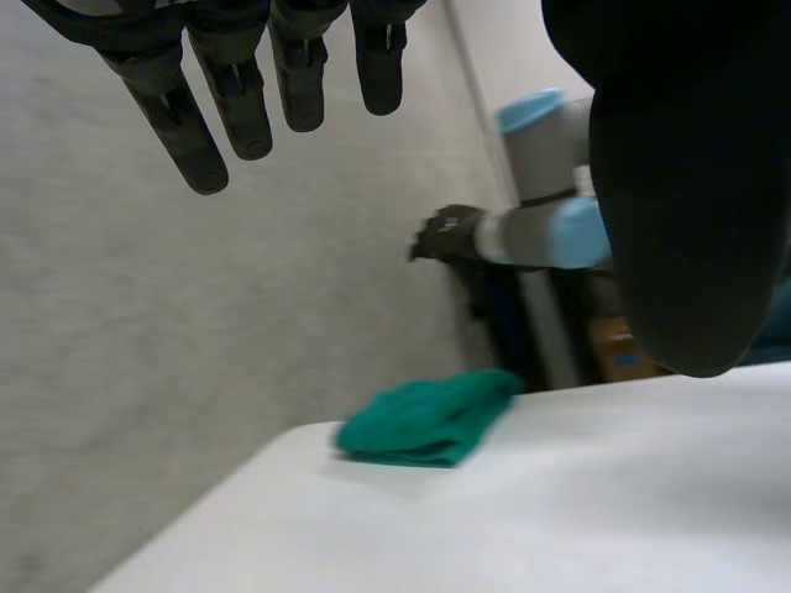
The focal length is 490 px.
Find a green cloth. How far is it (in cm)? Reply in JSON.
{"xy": [427, 421], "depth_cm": 57.5}
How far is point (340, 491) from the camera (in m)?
0.612
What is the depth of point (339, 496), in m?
0.599
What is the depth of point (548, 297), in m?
1.646
